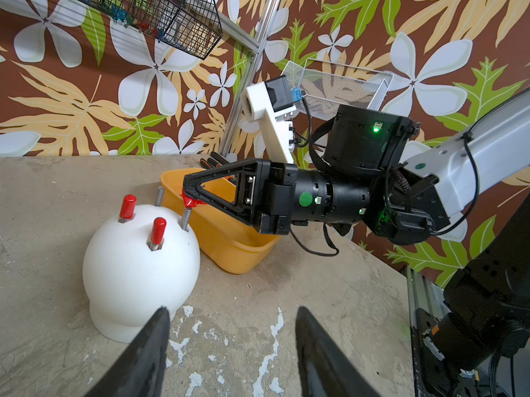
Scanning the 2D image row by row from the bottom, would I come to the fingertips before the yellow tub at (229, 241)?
Yes.
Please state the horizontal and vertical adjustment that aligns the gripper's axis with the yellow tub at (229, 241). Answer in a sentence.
The in-plane displacement from the gripper axis to the yellow tub at (229, 241) amounts to 0.8 centimetres left and 12.3 centimetres down.
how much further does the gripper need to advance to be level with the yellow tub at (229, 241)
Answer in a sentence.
The yellow tub at (229, 241) lies ahead of the gripper tips, along the gripper axis, by 20.5 centimetres.
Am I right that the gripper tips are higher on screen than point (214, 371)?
Yes.
